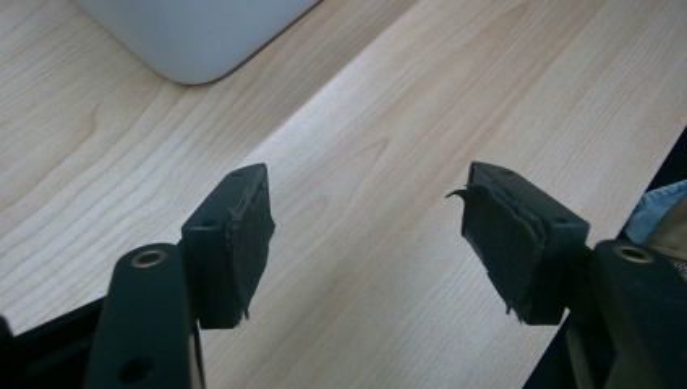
<question>Tell me the distance between the spot at x=603, y=158 and the spot at x=169, y=195. Give it in mm. Use a full sentence.</question>
<answer>The spot at x=603, y=158 and the spot at x=169, y=195 are 238 mm apart.</answer>
<question>What's the z-distance of the spot @ x=193, y=41 from the camera in mm? Tell me briefly.</question>
<answer>The spot @ x=193, y=41 appears at a camera distance of 168 mm.</answer>
<question>Tell me how far it is between the spot @ x=193, y=41 and the spot at x=530, y=363. Give it in mm. Use a full sentence.</question>
<answer>The segment joining the spot @ x=193, y=41 and the spot at x=530, y=363 has a length of 219 mm.</answer>
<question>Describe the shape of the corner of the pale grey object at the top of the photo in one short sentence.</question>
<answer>The corner is smoothly rounded.</answer>
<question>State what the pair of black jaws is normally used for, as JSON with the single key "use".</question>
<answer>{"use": "gripping and holding objects"}</answer>
<question>I'm trying to figure out if the spot at x=530, y=363 or the spot at x=203, y=167 is closer to the camera. Which? Use a full sentence.</question>
<answer>Measured from the camera, the closer of the spot at x=530, y=363 and the spot at x=203, y=167 is the spot at x=530, y=363.</answer>
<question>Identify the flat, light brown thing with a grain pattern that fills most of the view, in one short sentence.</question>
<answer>It is a wood-grain surface, such as a tabletop.</answer>
